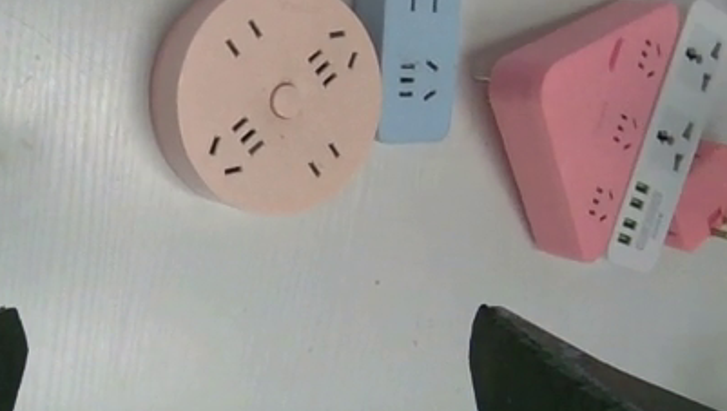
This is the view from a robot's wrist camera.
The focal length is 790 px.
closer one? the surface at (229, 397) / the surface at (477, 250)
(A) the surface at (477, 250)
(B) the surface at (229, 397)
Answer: B
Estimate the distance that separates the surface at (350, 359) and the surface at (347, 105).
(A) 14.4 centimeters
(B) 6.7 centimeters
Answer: A
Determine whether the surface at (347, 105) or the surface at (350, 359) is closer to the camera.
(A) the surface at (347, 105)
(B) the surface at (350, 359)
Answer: A
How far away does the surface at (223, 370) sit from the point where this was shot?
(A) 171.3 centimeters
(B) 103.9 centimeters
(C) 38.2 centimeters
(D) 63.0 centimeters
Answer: C
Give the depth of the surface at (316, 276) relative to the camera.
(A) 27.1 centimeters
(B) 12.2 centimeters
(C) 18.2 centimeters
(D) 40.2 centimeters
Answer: D
